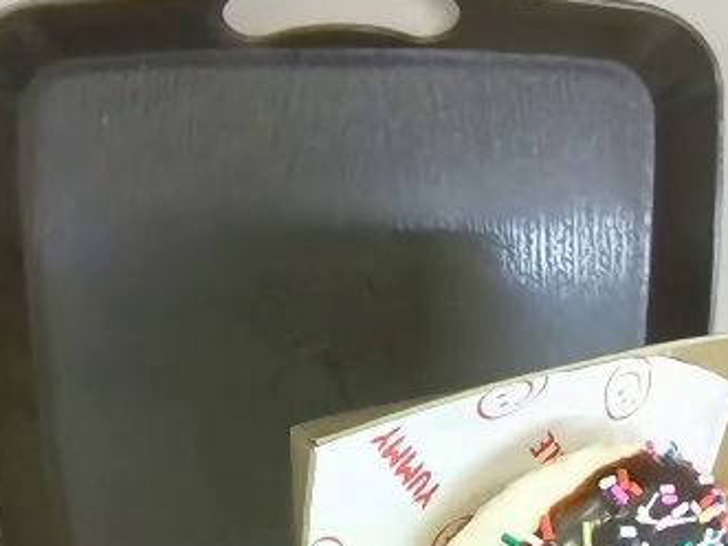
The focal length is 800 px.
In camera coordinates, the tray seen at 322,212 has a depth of 301 millimetres.
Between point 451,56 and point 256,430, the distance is 165 millimetres.
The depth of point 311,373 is 308 millimetres.
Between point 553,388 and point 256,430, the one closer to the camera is point 553,388.
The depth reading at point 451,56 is 297 millimetres.
